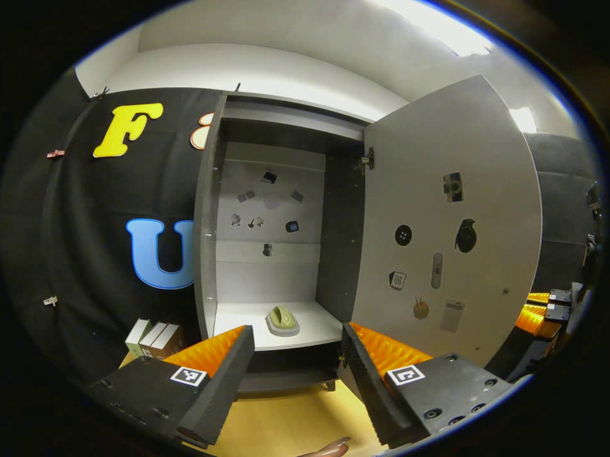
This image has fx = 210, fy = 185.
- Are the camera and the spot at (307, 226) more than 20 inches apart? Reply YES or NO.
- YES
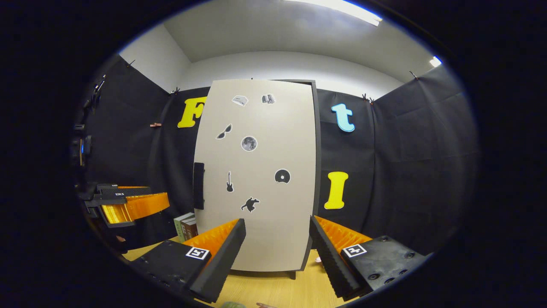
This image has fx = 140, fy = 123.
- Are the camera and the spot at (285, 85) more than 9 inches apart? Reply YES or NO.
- YES
